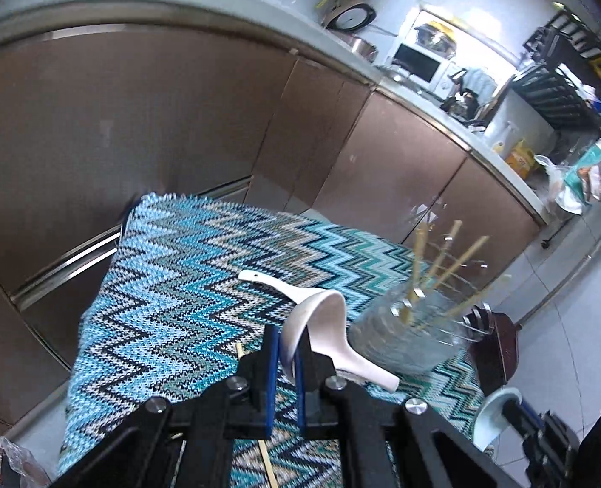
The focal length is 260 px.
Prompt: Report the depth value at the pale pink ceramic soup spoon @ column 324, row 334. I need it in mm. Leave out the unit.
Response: 152

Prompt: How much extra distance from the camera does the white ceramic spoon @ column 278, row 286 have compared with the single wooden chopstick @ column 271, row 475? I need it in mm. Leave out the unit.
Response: 158

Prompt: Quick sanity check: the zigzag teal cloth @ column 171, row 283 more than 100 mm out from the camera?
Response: yes

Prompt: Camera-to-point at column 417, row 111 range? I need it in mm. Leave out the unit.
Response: 840

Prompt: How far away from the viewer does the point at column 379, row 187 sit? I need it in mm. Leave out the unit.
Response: 1052

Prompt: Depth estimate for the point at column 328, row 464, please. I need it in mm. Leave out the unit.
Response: 193

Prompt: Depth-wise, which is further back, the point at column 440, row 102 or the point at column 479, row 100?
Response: point at column 440, row 102

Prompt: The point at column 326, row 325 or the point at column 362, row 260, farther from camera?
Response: point at column 362, row 260

